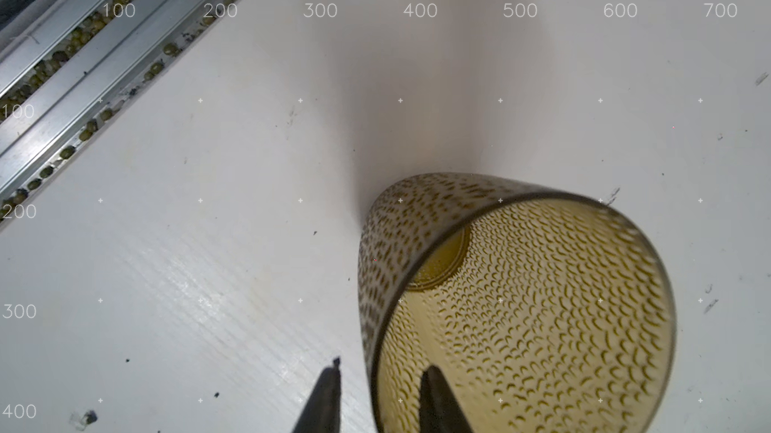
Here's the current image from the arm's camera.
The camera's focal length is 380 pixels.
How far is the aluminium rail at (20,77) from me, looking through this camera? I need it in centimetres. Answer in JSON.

{"value_cm": 18.3}

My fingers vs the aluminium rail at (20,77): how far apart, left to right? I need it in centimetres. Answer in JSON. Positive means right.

{"right_cm": -17.3}

